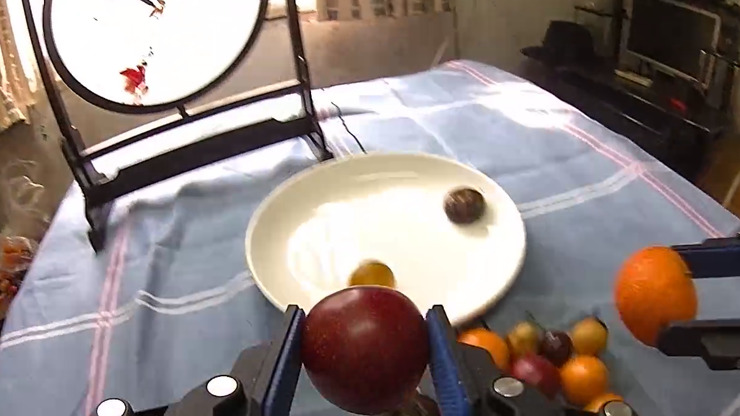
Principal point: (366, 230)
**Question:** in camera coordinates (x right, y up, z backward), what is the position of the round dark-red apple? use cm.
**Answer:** (0.0, -3.5, -10.0)

